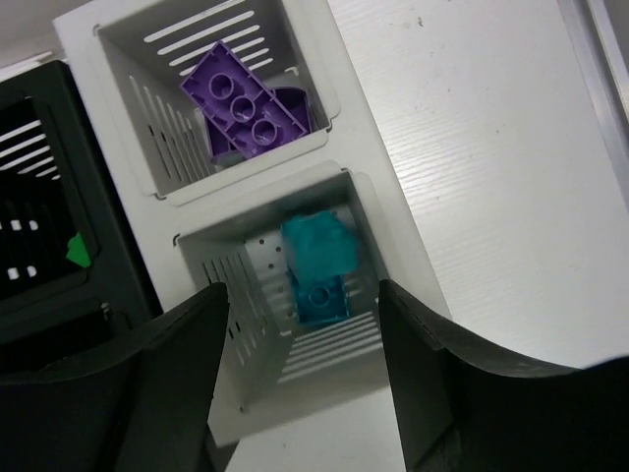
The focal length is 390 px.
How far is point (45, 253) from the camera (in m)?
0.24
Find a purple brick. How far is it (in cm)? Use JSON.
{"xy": [232, 97], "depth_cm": 19.8}
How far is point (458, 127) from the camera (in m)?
0.27
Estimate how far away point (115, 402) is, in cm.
6.6
